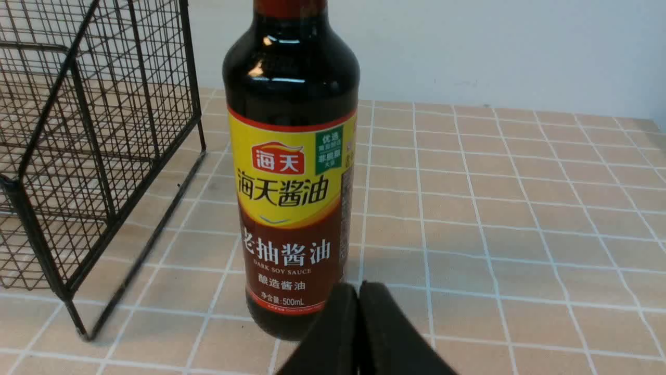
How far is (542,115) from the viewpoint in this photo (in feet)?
1.909

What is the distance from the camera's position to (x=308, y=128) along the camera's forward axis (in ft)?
0.672

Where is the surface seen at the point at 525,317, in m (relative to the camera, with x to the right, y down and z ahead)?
(0.123, 0.082, 0.319)

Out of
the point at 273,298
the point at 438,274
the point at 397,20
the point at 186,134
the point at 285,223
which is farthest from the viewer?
the point at 397,20

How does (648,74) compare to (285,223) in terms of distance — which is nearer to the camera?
(285,223)

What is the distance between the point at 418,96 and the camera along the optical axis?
0.589 m

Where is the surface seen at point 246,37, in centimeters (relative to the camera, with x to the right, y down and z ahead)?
(-4.1, -6.8, 20.3)

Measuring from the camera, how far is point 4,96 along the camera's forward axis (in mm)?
544

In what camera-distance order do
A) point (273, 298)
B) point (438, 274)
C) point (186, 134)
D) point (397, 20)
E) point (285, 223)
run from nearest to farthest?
point (285, 223) → point (273, 298) → point (438, 274) → point (186, 134) → point (397, 20)

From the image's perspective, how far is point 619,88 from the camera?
56.6cm

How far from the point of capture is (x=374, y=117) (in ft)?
1.828

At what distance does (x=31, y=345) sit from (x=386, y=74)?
0.445 m

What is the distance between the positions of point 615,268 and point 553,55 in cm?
28.6

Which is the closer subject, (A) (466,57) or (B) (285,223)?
(B) (285,223)

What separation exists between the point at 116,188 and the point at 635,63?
0.566m

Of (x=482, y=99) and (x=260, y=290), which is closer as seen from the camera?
(x=260, y=290)

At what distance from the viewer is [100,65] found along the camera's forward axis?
575 millimetres

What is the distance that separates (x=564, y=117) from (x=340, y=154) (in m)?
0.456

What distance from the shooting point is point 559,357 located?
295 mm

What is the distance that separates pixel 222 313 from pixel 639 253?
1.065 ft

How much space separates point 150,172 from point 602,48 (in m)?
0.499

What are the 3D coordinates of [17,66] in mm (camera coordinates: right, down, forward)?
(-411, -164, 598)

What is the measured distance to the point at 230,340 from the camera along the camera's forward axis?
0.961ft
